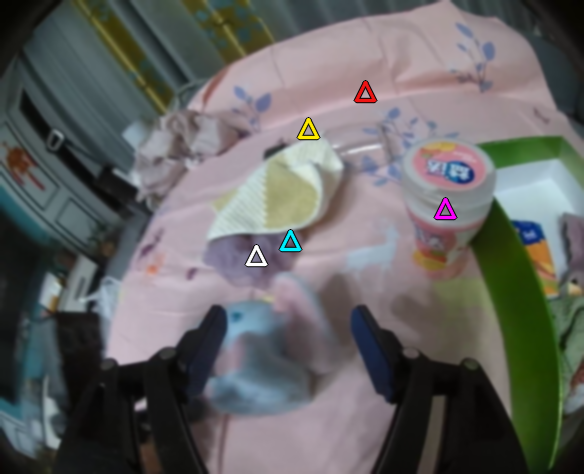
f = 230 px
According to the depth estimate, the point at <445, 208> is 0.097 meters from the camera.
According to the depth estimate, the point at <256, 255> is 0.209 meters from the camera.
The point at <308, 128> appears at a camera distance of 0.401 meters.
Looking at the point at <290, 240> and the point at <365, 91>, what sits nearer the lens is the point at <290, 240>.
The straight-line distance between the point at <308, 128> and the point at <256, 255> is 0.320 meters.
